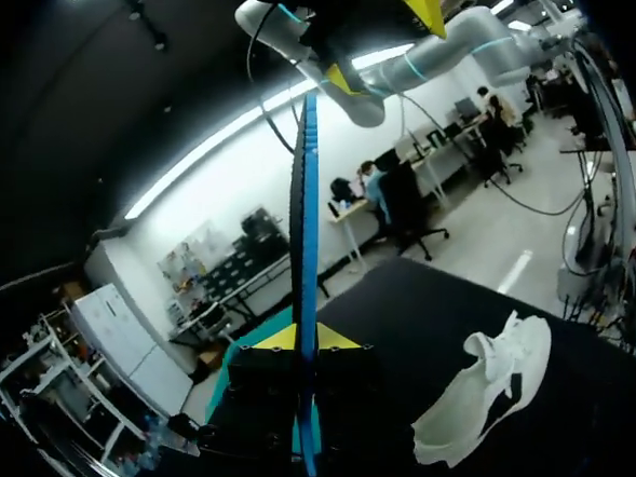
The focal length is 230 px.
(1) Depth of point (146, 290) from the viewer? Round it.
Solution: 2.8 metres
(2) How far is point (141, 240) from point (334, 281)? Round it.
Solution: 3.2 metres
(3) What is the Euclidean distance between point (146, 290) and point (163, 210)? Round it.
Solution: 1.3 metres
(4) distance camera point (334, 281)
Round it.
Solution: 3.2 metres
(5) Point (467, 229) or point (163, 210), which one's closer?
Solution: point (467, 229)
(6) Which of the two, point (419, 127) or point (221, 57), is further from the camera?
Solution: point (419, 127)
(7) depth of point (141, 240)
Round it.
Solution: 2.9 metres
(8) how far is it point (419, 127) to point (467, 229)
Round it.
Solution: 2.1 metres
